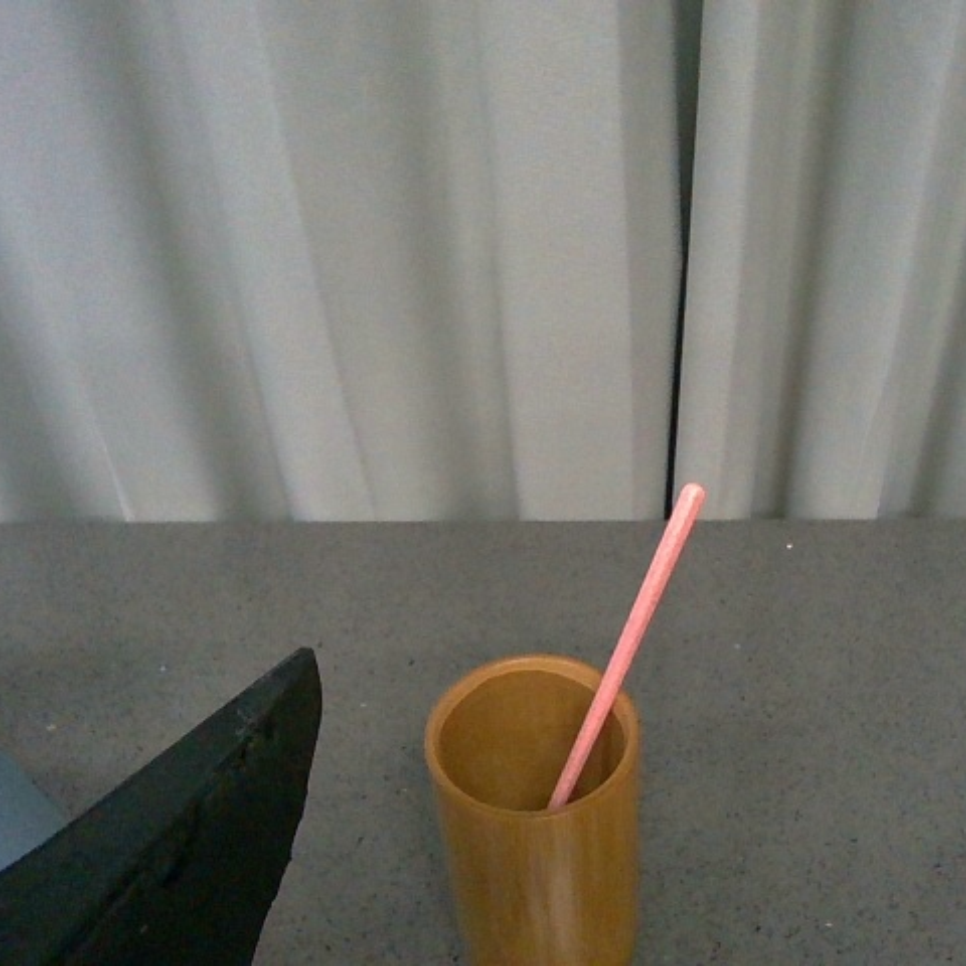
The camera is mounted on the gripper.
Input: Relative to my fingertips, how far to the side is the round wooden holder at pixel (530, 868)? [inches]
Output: left: 0.9
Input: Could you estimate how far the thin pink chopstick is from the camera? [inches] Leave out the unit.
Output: 12.1
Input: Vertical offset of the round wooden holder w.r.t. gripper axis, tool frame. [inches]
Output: down: 7.4
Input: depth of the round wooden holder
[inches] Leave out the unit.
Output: 11.2
